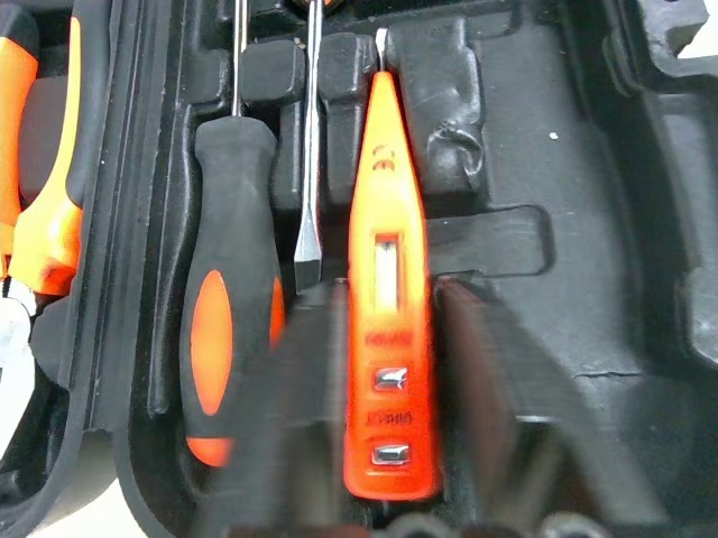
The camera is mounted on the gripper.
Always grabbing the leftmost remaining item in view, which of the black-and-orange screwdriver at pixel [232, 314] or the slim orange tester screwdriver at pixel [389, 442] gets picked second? The slim orange tester screwdriver
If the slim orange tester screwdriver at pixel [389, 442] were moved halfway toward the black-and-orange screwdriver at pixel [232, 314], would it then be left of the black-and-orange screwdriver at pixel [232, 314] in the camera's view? No
